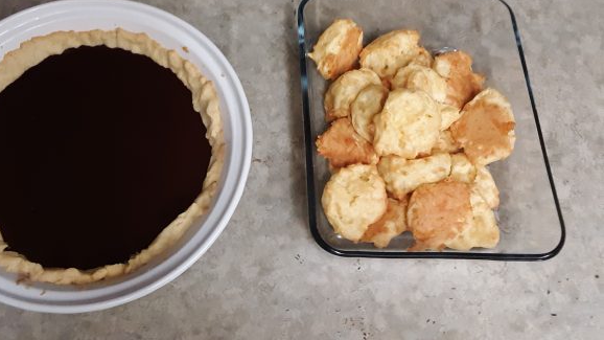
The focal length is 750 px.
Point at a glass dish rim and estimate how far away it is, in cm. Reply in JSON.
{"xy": [311, 150], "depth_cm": 62.7}
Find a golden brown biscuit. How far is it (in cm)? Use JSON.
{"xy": [486, 128], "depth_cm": 63.2}
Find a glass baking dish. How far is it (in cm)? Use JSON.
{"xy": [493, 62], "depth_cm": 67.6}
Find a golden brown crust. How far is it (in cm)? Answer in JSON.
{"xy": [14, 72], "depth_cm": 67.0}
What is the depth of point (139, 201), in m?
0.621
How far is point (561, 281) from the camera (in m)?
0.637
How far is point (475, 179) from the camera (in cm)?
62.2
